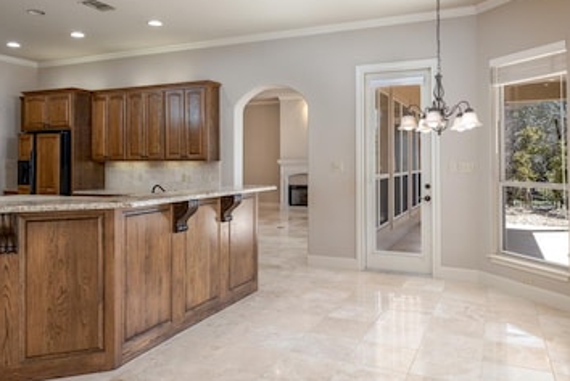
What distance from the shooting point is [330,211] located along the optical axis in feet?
18.7

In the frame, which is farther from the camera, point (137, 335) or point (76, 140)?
point (76, 140)

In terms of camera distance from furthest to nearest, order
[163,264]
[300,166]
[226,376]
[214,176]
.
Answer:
[300,166]
[214,176]
[163,264]
[226,376]

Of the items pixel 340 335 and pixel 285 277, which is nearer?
pixel 340 335

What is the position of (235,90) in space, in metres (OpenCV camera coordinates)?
(-0.65, -1.32, 6.04)

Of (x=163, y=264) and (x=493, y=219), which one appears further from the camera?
(x=493, y=219)

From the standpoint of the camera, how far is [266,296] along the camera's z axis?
15.1 ft

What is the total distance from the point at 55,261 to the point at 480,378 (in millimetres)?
2629

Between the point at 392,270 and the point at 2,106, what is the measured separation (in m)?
6.01

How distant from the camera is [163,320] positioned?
345cm

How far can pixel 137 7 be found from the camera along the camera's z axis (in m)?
4.76

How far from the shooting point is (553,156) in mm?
4263

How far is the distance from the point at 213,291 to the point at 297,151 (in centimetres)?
787

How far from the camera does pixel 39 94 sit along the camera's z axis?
6581 mm

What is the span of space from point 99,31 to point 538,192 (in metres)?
5.22

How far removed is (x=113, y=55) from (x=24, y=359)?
509cm

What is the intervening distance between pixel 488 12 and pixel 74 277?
14.8ft

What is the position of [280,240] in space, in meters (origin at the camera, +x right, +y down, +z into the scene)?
(-0.07, 0.80, 7.87)

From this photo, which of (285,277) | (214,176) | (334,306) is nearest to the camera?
(334,306)

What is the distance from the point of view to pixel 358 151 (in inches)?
215

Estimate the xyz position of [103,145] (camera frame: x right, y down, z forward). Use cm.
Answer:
(-259, -66, 662)

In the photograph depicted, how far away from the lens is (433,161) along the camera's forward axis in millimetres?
5157

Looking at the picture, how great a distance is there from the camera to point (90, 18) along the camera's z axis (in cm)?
513
